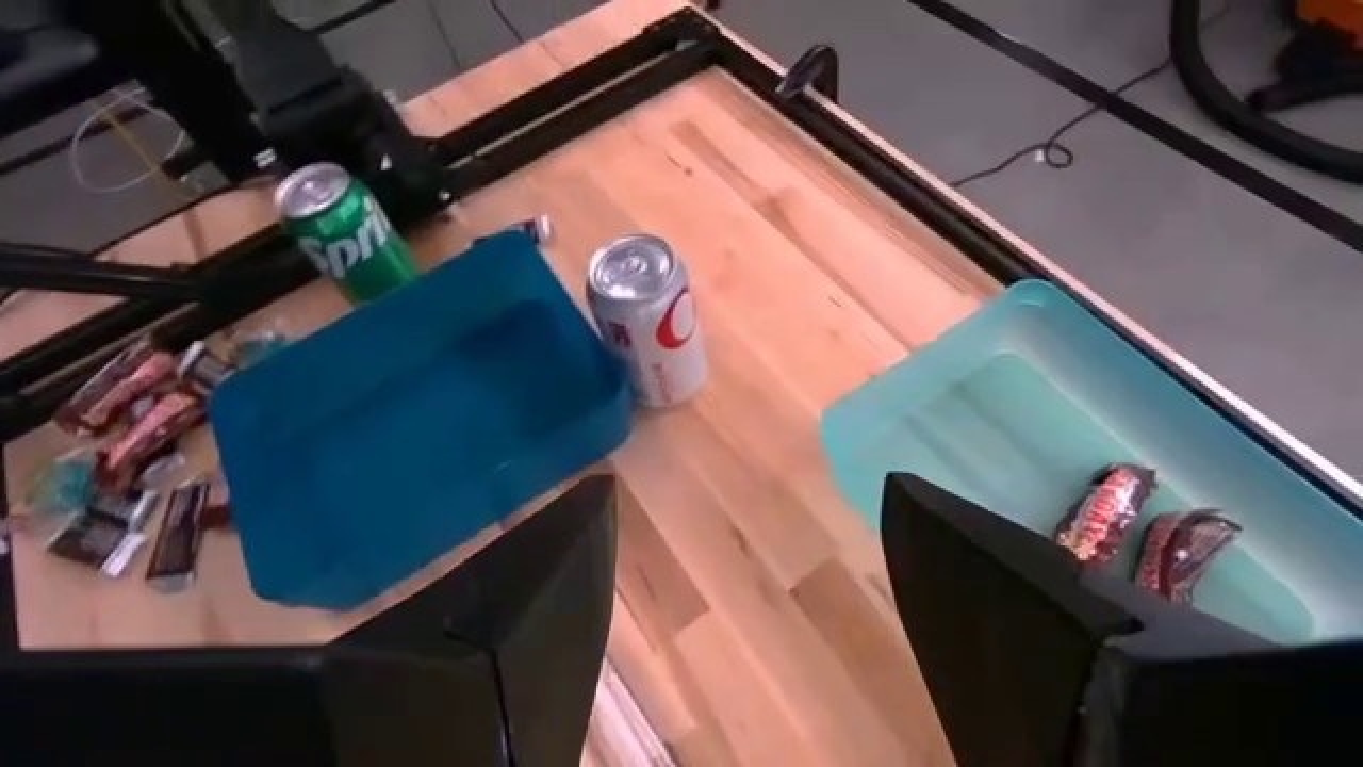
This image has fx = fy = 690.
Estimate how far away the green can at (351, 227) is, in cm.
50.7
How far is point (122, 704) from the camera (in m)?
0.035
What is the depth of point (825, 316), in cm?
53.1
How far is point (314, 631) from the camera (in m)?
0.450
